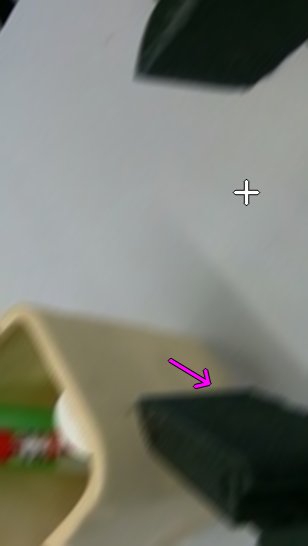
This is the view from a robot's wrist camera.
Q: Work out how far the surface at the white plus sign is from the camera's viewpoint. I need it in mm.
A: 269 millimeters
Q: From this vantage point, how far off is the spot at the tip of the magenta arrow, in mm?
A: 223 millimeters
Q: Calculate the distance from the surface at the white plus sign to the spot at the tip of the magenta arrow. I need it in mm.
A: 105 millimeters
